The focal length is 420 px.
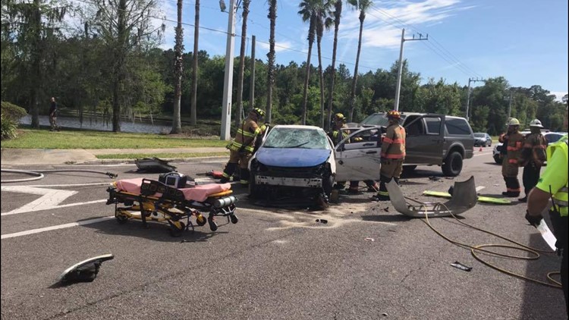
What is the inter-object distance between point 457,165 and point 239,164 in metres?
8.57

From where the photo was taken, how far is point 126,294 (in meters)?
3.92

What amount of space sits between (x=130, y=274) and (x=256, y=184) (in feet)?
12.8

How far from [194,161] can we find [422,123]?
792cm

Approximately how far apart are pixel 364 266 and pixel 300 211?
295 cm

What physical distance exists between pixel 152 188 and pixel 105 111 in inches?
1089

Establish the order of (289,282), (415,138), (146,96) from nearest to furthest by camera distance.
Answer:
(289,282) → (415,138) → (146,96)

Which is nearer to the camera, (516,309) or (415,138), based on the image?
(516,309)

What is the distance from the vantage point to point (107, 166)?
12.5 m

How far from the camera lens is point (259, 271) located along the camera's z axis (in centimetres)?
470

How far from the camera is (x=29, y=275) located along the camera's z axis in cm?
422

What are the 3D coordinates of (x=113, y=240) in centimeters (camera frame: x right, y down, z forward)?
(-224, 105, 554)

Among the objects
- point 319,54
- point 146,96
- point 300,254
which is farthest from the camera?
point 319,54

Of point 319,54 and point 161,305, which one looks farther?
point 319,54

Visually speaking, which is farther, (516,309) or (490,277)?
(490,277)

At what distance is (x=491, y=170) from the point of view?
17609mm

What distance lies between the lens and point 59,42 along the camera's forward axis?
1072 inches

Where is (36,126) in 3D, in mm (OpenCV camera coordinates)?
(-15600, -2126, 26609)

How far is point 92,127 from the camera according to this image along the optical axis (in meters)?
34.3

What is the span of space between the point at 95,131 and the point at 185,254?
2518 centimetres

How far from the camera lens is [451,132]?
573 inches

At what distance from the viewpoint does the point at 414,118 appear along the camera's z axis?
13.3m

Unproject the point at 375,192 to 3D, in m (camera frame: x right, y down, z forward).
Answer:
(2.26, 0.82, 10.44)
